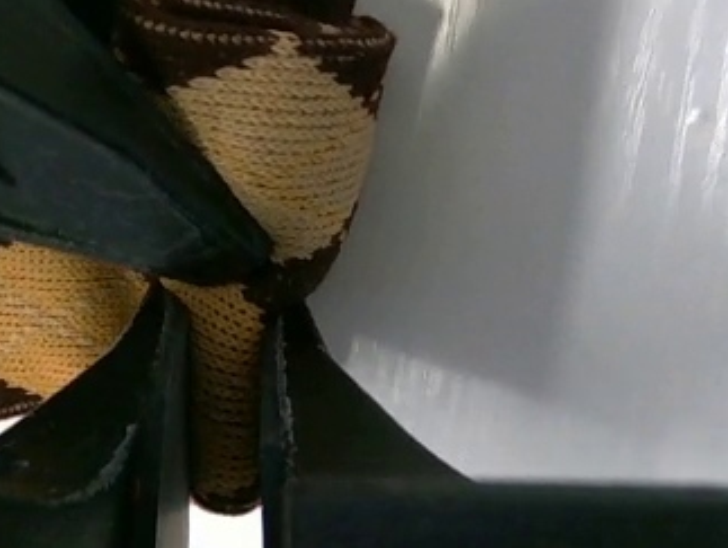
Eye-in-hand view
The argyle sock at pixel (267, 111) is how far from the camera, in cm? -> 11
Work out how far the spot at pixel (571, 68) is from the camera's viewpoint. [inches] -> 5
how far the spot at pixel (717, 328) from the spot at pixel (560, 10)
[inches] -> 2
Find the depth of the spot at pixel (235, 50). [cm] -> 11
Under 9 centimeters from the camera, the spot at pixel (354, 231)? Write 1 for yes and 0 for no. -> 0
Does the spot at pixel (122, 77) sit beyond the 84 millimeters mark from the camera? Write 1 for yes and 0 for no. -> 1
